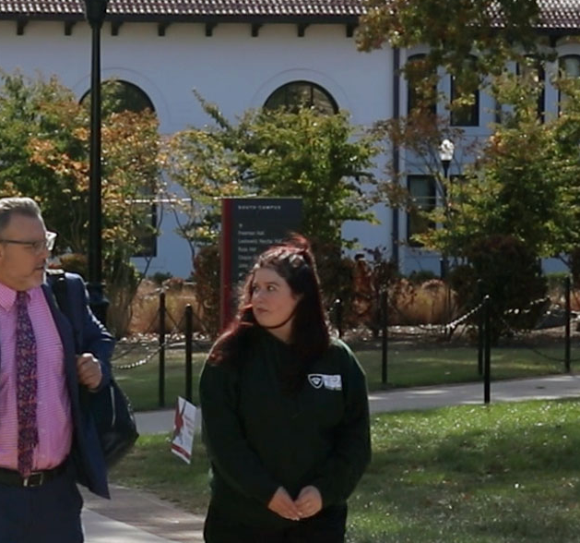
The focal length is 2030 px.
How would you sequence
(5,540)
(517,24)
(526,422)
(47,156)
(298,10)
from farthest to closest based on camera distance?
(298,10)
(47,156)
(517,24)
(526,422)
(5,540)

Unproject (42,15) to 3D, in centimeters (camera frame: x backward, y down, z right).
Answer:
(-5084, -641, -619)

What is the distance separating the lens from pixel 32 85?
4422cm

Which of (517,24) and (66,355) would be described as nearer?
(66,355)

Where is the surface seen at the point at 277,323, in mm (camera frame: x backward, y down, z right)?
(-6185, 158, -39)

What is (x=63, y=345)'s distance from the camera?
6.27 m

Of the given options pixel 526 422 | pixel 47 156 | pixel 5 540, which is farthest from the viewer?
pixel 47 156

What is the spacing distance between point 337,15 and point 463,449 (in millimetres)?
37756

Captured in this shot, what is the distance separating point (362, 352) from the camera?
95.9ft

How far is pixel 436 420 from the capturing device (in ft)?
58.8

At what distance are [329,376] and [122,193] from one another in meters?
33.5

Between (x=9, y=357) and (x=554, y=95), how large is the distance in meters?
48.8

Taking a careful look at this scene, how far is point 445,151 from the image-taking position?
47583 millimetres

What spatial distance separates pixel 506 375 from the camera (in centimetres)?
2460

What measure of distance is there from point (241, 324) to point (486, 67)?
83.5ft

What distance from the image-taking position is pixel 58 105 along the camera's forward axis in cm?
4005

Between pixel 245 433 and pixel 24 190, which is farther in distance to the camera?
pixel 24 190

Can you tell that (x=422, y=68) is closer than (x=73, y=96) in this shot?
Yes

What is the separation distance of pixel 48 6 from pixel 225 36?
16.3ft

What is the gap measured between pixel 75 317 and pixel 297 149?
28740mm

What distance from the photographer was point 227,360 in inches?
246

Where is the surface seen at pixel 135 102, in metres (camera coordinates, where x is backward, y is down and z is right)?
(-52.89, -4.40, -4.03)

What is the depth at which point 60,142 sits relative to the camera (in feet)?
130
